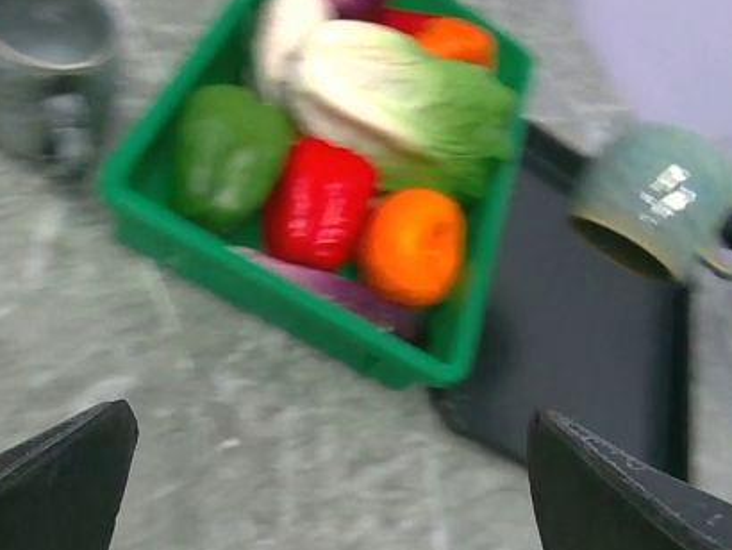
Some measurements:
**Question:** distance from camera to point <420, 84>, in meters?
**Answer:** 0.475

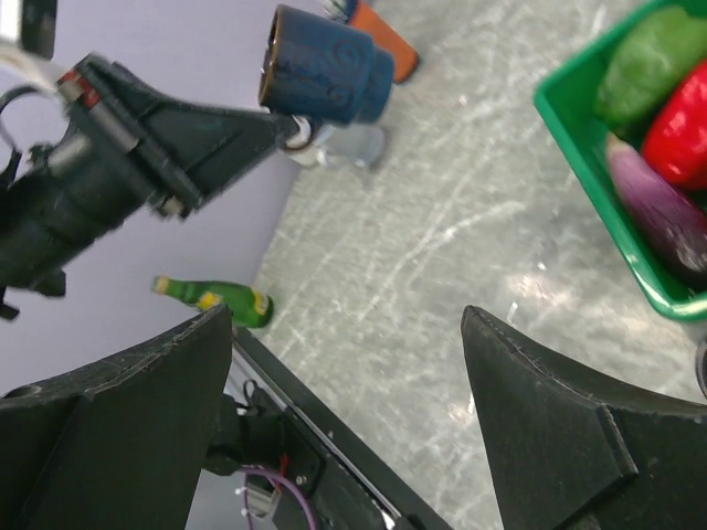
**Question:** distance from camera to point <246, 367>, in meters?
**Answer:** 0.733

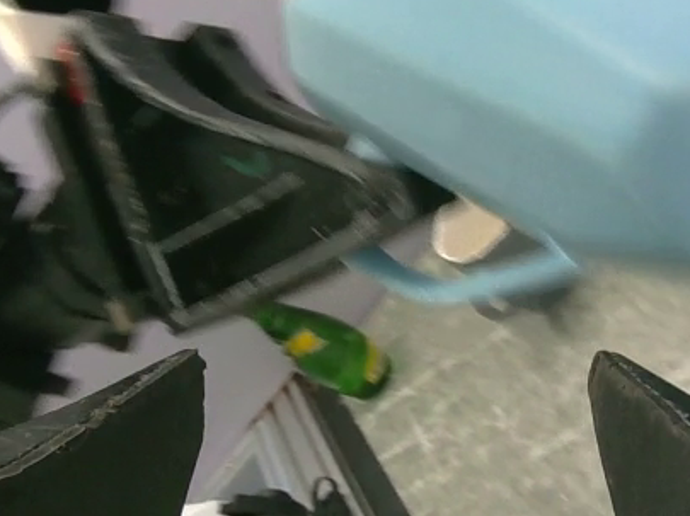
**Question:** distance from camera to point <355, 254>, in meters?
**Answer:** 0.187

